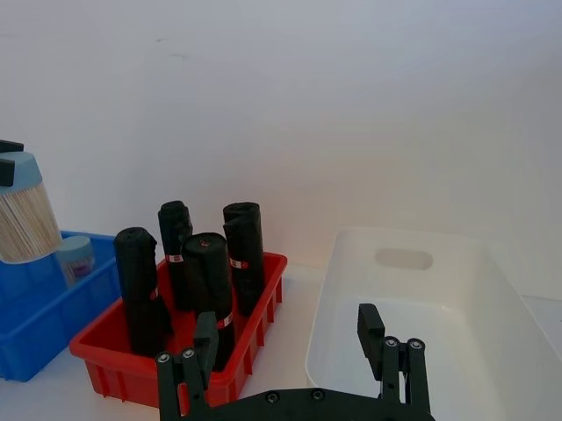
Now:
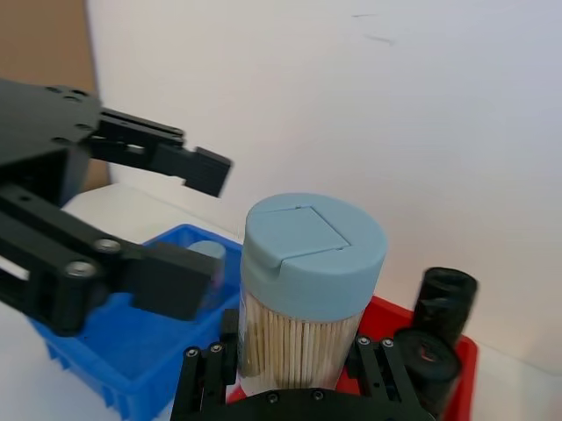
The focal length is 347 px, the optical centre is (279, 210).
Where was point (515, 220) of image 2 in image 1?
[301, 168]
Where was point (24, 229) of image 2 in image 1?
out of view
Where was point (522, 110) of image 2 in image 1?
[280, 92]
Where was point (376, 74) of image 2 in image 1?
[184, 81]
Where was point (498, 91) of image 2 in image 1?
[263, 81]
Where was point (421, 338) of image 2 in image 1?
[206, 236]
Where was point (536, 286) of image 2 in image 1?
[327, 211]
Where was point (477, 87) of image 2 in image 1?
[250, 80]
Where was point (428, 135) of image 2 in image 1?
[231, 119]
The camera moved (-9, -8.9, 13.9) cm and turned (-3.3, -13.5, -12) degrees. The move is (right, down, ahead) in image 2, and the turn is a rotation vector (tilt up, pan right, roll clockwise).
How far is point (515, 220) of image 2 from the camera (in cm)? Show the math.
In image 1: (301, 168)
Lens distortion: small
Without the rotation = (301, 168) rotated by (3.3, 13.5, 12) degrees = (397, 160)
Disparity in x = 397 − 515 = -118 px
Pixels from centre = 397 − 279 = 118 px
Depth = (focal length × move right − pixels from centre × move ahead) ÷ disparity = (347 × (-9) − 118 × 13.9) ÷ (-118) = (-3123 − 1640.2) ÷ (-118) = -4763.2 ÷ (-118) = 40.4 cm
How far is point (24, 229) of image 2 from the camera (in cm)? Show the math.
In image 1: out of view, so can't triangulate
Depth by eye ≈ 8.1 cm
